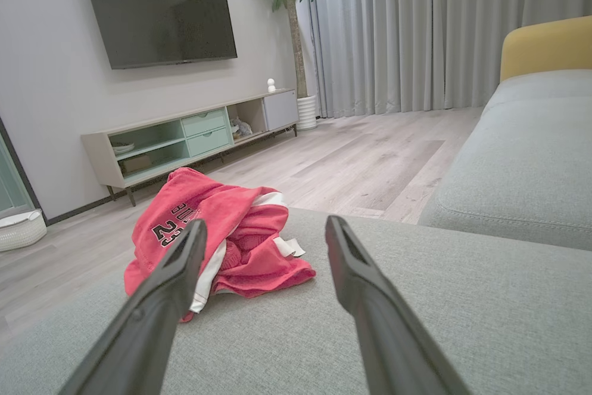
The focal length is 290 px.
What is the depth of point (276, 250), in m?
0.341
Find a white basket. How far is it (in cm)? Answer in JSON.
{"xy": [14, 228], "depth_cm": 161.8}
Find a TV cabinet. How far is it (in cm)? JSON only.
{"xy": [190, 139], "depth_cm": 221.7}
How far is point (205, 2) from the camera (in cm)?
246.0
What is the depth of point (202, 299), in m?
0.308
